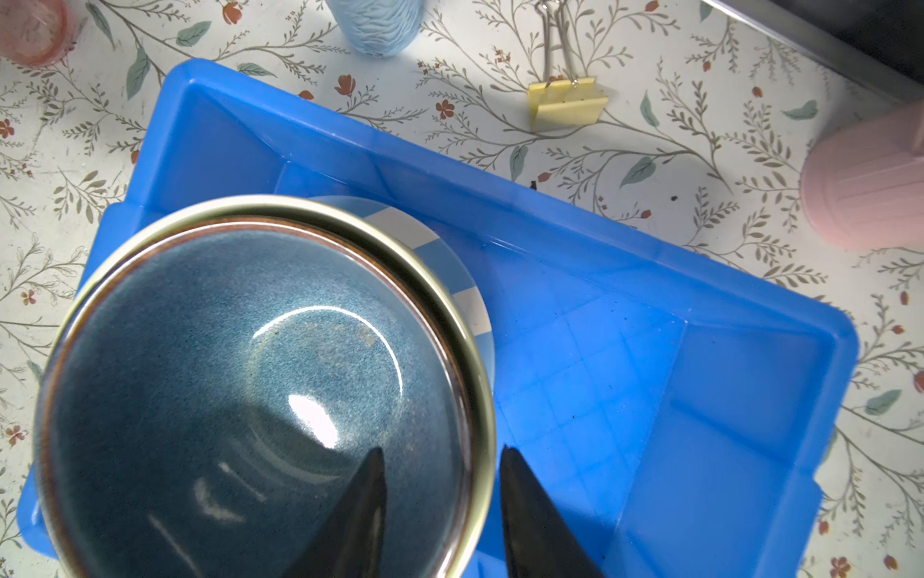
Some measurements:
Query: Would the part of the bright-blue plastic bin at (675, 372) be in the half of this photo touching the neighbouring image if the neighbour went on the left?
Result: no
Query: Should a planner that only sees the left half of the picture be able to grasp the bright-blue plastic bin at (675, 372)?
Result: no
